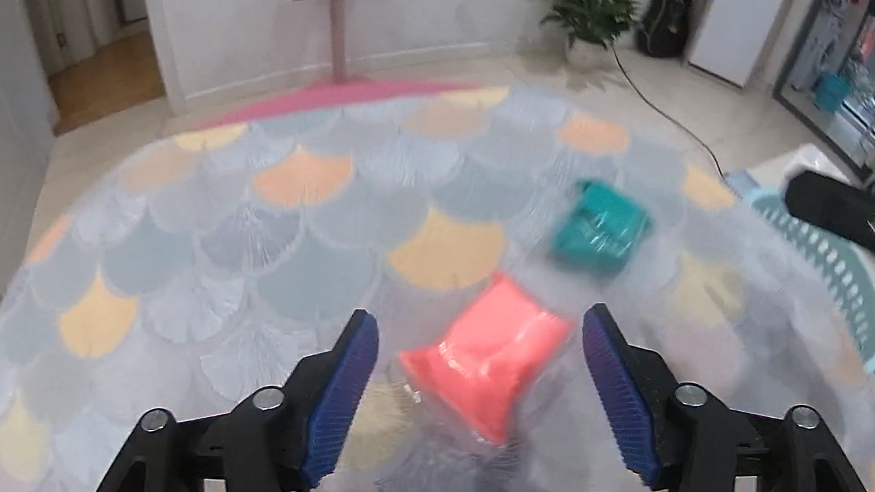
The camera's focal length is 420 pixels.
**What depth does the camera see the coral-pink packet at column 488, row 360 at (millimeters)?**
152 millimeters.

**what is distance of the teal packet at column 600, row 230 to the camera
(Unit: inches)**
8 inches.

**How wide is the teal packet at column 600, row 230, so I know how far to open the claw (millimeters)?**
38 millimeters.

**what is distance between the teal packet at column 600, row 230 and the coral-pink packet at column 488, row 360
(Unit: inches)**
3 inches.

